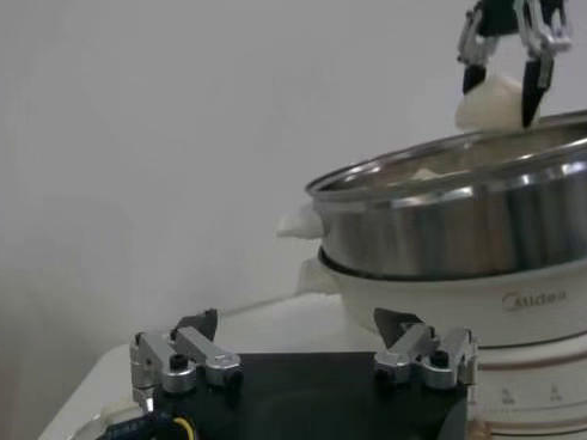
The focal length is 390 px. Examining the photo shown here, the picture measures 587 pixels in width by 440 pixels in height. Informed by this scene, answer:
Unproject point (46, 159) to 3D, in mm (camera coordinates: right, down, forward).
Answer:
(-428, -104, 656)

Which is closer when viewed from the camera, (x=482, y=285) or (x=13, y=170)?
(x=482, y=285)

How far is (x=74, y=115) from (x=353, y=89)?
18.63 inches

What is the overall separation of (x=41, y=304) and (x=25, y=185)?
0.714 ft

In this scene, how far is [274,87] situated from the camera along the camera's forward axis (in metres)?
0.659

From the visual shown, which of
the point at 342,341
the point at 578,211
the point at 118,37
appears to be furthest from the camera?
the point at 118,37

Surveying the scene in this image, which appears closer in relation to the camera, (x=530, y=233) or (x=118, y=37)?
(x=530, y=233)

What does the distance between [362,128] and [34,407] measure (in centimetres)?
81.2

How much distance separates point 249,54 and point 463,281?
0.527 m

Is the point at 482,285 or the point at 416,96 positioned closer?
the point at 482,285

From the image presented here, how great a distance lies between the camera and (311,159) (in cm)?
68.5

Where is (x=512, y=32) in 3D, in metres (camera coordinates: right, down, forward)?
(0.210, -0.180, 0.385)

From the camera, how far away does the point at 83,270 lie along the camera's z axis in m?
0.692

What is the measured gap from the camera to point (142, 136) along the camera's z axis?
0.660 m

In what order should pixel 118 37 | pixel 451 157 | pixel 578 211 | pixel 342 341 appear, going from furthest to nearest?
pixel 118 37 → pixel 342 341 → pixel 451 157 → pixel 578 211

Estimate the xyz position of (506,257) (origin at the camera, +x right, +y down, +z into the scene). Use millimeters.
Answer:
(137, 24, 258)

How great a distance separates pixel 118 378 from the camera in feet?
1.885

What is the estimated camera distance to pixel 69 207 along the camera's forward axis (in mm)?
672

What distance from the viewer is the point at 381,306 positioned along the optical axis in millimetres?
320

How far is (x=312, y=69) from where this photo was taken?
0.657m

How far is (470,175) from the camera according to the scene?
0.253 meters

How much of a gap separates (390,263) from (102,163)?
22.01 inches

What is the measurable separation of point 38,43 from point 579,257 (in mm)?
771
